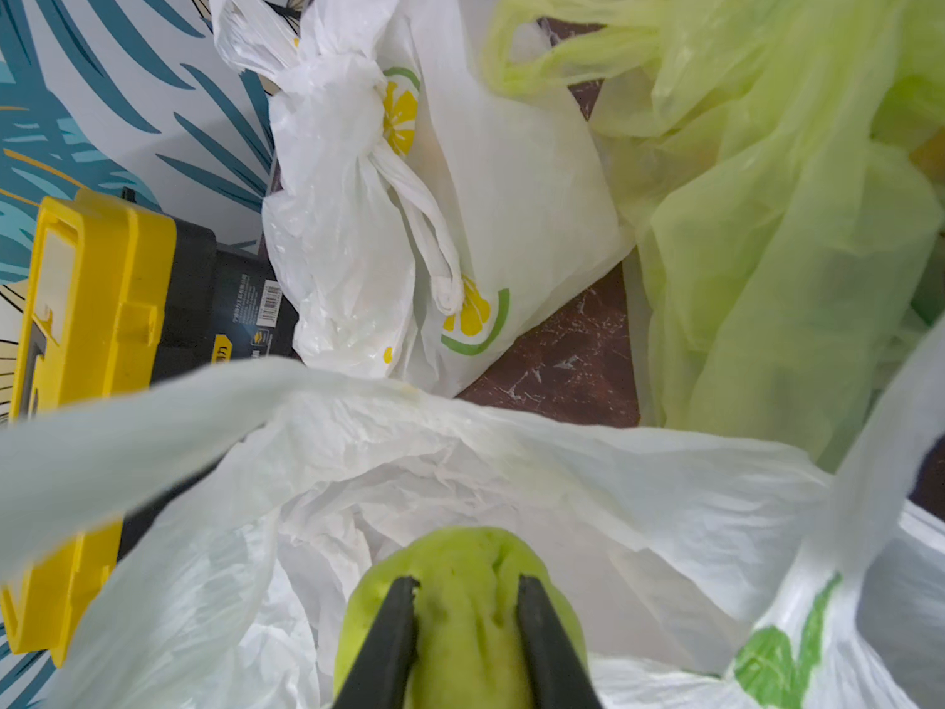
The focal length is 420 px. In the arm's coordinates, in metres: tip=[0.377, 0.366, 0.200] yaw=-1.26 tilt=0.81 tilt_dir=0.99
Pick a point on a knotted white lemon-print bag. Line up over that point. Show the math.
Knotted white lemon-print bag: at (426, 215)
Spot straight below the gripper: (465, 599)
Gap right in the picture ≈ -0.086 m
Gap up in the picture ≈ 0.142 m
Picture right, in the arm's axes = (cos(yaw), sin(yaw)) = (cos(-1.26), sin(-1.26)) = (0.306, -0.952)
Picture up, in the arm's axes = (-sin(yaw), cos(yaw)) = (0.952, 0.306)
Move = gap right · picture right + gap up · picture up = -0.086 · (0.306, -0.952) + 0.142 · (0.952, 0.306) = (0.109, 0.125) m
Target = tip + move = (0.377, 0.366) + (0.109, 0.125) = (0.486, 0.491) m
Distance to move = √(0.109² + 0.125²) = 0.166 m
Already lined up (within 0.02 m)? 0.166 ≥ 0.02, so no
